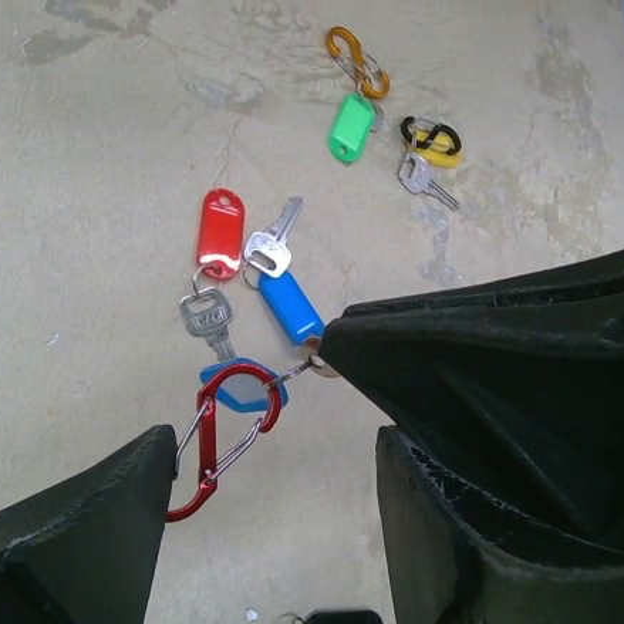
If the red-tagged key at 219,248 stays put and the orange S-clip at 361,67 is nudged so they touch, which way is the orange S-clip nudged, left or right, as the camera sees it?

Left.

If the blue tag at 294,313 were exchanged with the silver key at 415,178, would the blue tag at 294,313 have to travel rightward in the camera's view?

Yes.

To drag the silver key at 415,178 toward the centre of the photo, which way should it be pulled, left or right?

Left.

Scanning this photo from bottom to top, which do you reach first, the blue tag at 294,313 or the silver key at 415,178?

The blue tag.

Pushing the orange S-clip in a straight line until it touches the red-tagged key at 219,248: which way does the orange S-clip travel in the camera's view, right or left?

Left.

